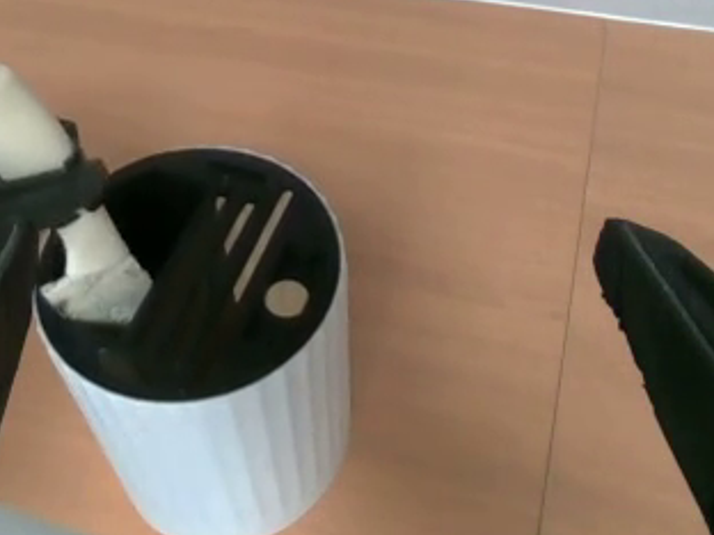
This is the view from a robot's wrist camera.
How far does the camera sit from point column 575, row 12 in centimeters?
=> approx. 75.6cm
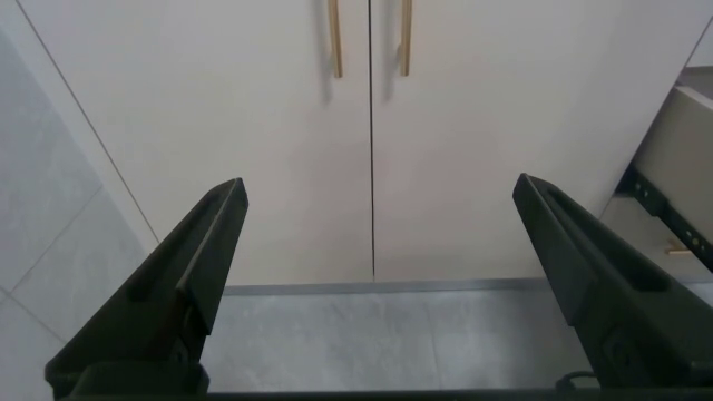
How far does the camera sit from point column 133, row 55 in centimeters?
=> approx. 44.9cm
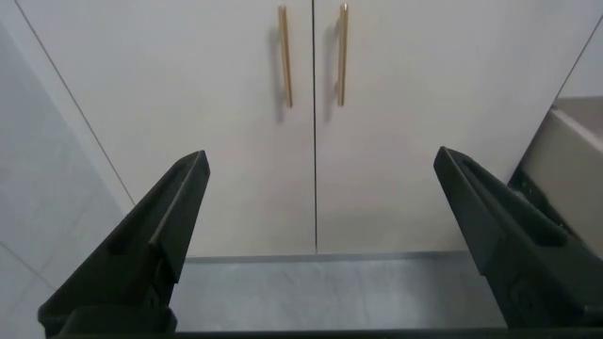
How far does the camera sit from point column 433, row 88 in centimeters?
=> approx. 49.1cm
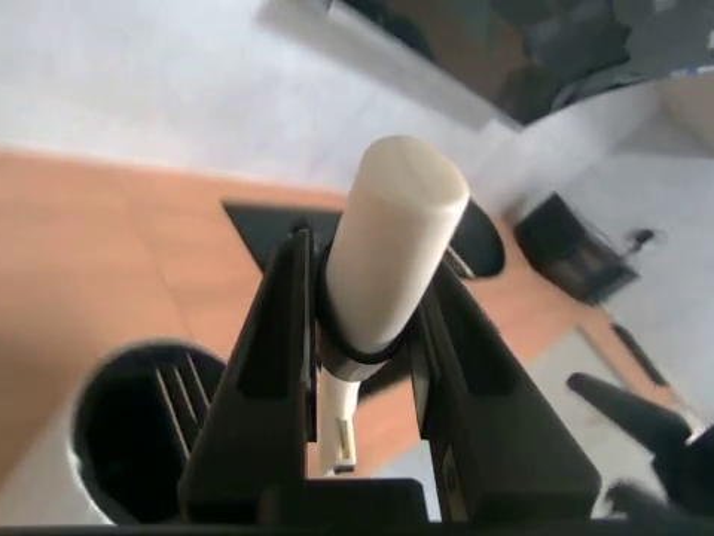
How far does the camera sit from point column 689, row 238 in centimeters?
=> approx. 191.2cm
